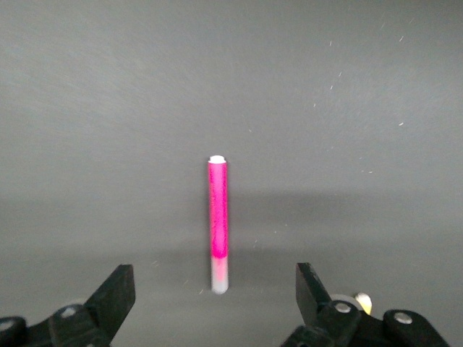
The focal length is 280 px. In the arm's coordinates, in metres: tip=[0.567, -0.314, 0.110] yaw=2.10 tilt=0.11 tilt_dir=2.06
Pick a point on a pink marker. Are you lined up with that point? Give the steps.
Pink marker: pixel (218, 164)
Spot straight below the gripper: (211, 230)
Offset right in the picture ≈ 0.009 m
Offset up in the picture ≈ 0.064 m
Picture right, in the arm's axes = (cos(yaw), sin(yaw)) = (cos(2.10), sin(2.10)) = (-0.505, 0.863)
Picture up, in the arm's axes = (-sin(yaw), cos(yaw)) = (-0.863, -0.505)
Move = offset right × picture right + offset up × picture up = 0.009 × (-0.505, 0.863) + 0.064 × (-0.863, -0.505) = (-0.060, -0.025) m
Goal = tip + move = (0.567, -0.314) + (-0.060, -0.025) = (0.507, -0.339) m
Length of the move = √((-0.060)² + (-0.025)²) = 0.065 m
Lined up (within 0.02 m)? 0.065 ≥ 0.02, so no
